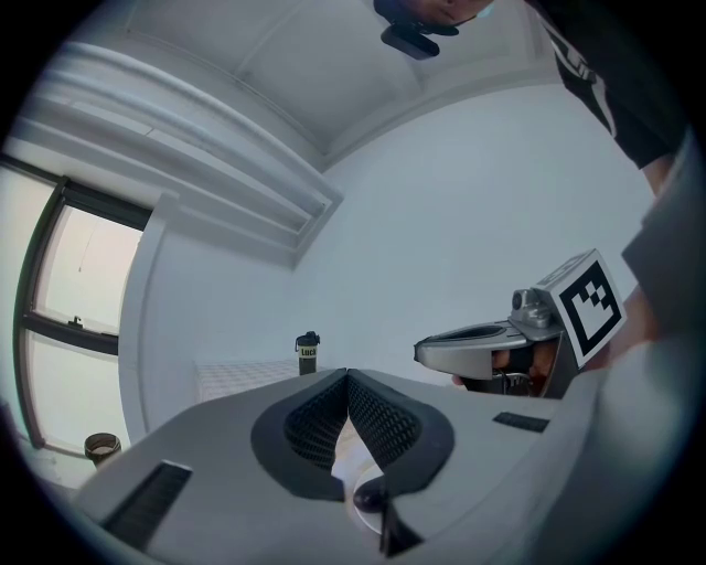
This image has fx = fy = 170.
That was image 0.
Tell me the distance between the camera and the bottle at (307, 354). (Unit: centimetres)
67.8 cm
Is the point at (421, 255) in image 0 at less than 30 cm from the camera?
no
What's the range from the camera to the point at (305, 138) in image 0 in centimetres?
160.4 cm
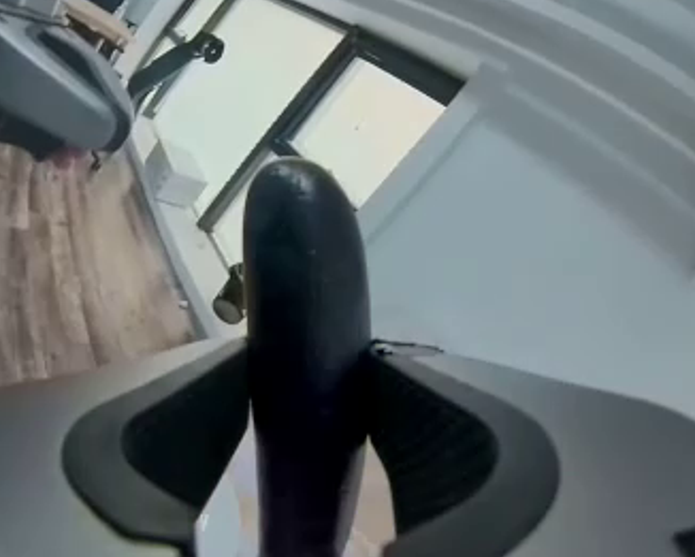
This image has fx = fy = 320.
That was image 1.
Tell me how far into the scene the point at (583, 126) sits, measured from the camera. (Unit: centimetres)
99.2 cm
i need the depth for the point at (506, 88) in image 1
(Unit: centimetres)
109.7 cm
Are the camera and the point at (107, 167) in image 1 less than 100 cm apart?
no
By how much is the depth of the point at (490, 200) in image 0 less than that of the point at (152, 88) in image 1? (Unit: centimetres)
104.3 cm
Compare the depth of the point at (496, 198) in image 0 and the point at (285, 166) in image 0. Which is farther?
the point at (285, 166) in image 0
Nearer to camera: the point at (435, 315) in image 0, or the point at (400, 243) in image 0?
the point at (435, 315) in image 0
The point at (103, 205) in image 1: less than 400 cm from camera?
yes
